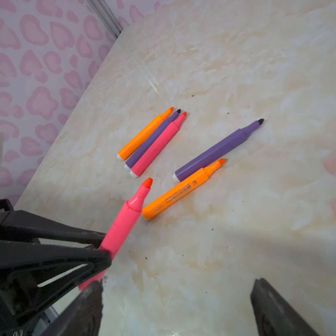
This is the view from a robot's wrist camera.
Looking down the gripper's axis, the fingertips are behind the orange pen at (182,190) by 14.4 centimetres.
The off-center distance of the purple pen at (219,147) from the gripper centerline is 5.5 centimetres right.
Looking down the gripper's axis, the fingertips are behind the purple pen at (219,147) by 16.5 centimetres.
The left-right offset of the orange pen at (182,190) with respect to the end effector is 1.0 centimetres right.
